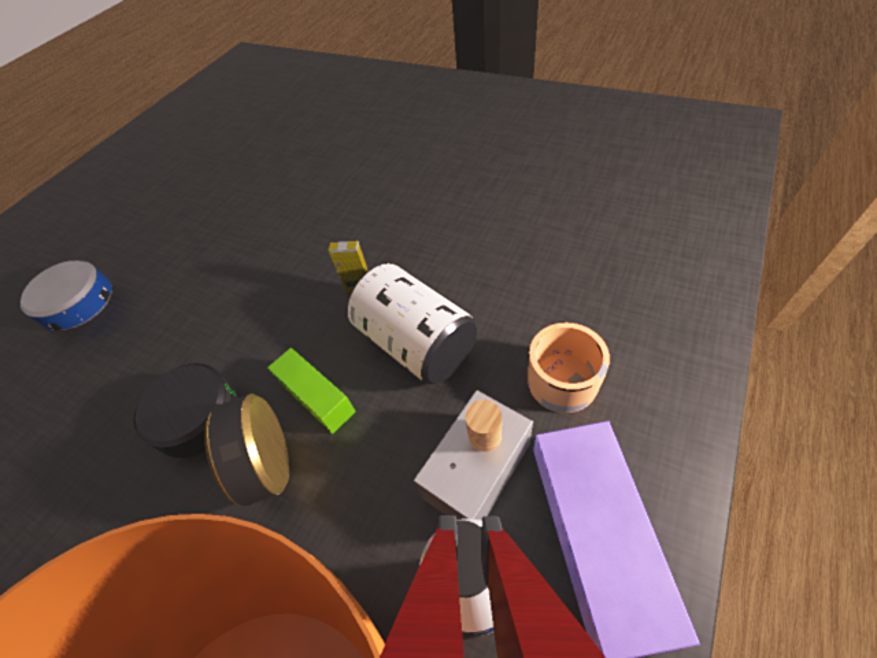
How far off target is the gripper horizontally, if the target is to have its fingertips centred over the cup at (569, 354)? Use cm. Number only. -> 19.2
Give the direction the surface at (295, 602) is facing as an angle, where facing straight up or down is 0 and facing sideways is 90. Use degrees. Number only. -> 70
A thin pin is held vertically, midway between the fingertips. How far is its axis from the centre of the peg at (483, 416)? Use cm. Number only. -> 10.3
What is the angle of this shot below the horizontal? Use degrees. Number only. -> 55
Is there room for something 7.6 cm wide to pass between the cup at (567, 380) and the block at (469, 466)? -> No.
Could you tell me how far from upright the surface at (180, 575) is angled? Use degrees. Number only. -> 14
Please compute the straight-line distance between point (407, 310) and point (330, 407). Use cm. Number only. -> 10.9
